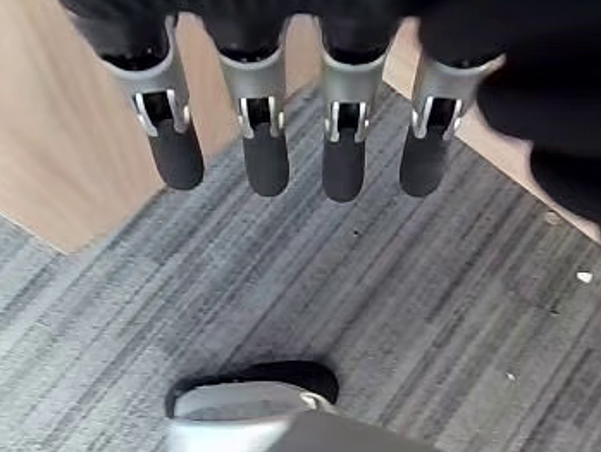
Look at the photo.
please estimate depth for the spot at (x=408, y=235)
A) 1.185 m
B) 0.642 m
B
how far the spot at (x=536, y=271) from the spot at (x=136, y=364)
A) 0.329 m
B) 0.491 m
B
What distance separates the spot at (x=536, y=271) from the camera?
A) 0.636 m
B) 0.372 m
A
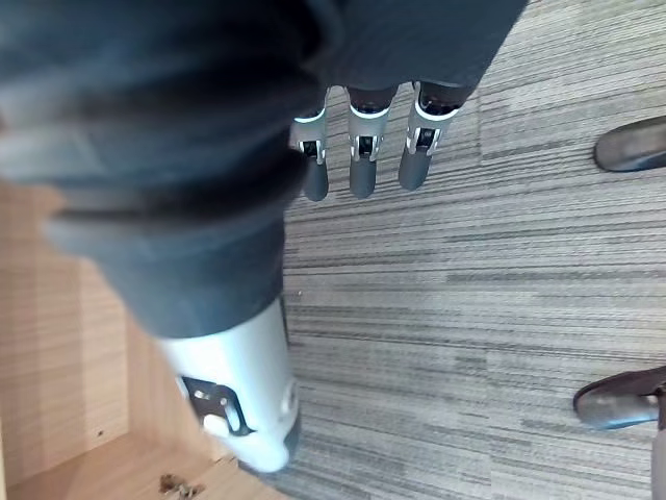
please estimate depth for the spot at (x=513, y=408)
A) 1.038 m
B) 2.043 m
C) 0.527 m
C
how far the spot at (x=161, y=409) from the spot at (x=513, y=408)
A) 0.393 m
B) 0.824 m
B
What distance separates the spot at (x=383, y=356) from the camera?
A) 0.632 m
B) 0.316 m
A
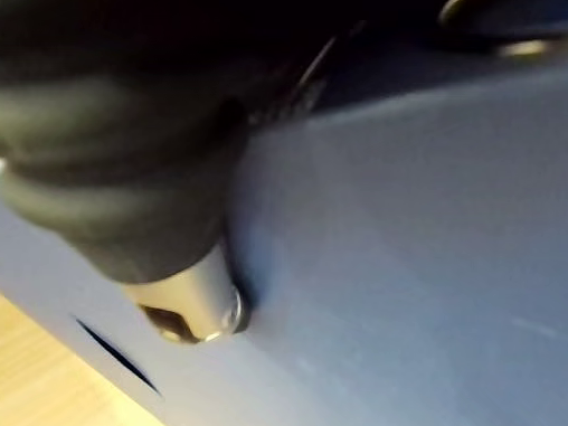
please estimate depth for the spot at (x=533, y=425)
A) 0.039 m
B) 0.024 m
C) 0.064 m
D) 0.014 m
C
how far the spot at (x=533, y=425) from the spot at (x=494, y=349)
0.021 m
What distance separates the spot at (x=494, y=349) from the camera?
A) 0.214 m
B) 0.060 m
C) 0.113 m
B
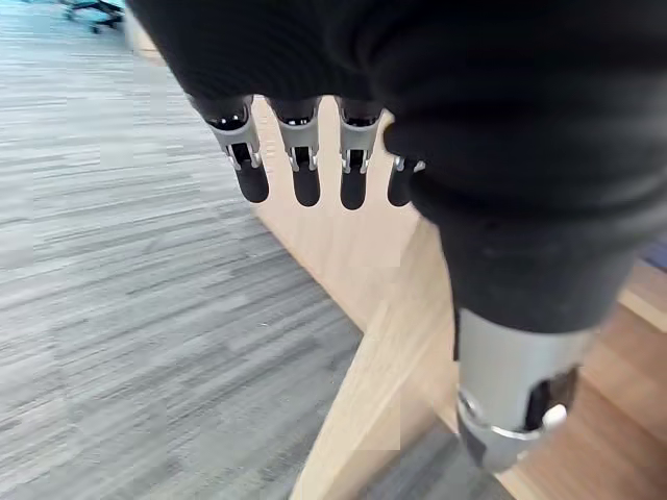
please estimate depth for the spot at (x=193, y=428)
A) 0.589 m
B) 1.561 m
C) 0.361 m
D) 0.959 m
A
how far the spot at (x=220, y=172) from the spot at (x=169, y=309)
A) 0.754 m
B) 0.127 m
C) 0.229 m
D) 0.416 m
A
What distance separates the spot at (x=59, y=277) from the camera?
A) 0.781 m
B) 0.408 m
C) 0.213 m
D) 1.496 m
A
